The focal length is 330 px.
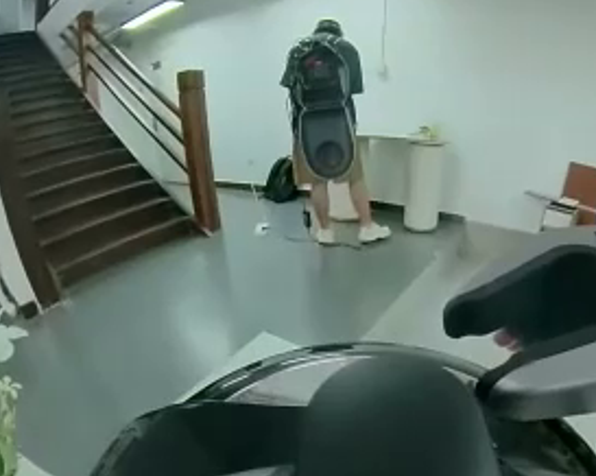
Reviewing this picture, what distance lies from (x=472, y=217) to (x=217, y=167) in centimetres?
326.9

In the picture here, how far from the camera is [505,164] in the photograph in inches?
94.76

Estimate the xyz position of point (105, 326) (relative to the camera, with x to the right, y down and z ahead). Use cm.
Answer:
(-107.1, 43.6, 174.8)

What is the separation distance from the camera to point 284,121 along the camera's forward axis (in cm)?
368.5

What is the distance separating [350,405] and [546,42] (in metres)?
3.065

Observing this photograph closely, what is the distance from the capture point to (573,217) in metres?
1.779

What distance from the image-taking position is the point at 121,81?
325.6cm

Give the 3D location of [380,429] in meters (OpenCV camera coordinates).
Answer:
(0.024, 0.061, 0.092)

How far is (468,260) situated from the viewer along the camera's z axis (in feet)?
7.081

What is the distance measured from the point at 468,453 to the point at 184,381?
57.90 inches

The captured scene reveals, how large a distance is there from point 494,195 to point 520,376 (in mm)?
2932

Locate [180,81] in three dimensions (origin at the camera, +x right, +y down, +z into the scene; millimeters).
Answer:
(-928, -1197, 2566)

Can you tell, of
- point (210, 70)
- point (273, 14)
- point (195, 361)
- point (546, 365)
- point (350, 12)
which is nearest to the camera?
point (546, 365)

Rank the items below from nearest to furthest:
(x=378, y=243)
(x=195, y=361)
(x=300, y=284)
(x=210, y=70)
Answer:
(x=195, y=361), (x=300, y=284), (x=378, y=243), (x=210, y=70)

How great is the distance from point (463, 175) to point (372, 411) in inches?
117.29

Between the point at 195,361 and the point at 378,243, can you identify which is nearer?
the point at 195,361

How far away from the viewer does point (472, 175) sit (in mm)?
2607

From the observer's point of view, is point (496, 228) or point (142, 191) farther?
point (142, 191)

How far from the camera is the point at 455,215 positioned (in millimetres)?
2792

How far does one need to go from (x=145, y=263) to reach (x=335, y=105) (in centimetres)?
169.9

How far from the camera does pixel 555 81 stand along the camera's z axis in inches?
79.00

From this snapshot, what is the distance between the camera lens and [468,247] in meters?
2.427

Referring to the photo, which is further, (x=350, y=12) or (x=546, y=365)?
(x=350, y=12)
